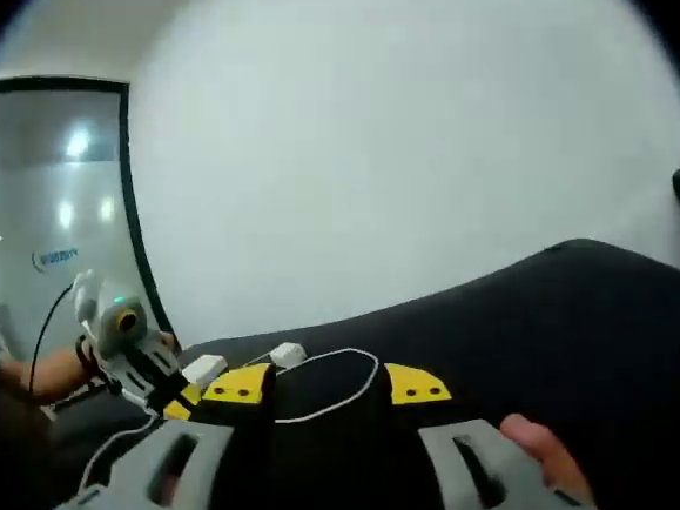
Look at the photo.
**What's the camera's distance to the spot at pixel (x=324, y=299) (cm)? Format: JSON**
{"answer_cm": 57.8}

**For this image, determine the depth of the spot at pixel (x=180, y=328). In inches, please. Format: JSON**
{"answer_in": 34.0}

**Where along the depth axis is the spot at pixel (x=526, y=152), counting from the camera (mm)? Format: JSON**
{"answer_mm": 355}

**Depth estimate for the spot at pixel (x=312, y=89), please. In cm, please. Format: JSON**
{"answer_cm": 48.7}

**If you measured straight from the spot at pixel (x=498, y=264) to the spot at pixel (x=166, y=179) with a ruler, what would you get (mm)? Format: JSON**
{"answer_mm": 1067}

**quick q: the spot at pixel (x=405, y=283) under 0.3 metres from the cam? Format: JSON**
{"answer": false}

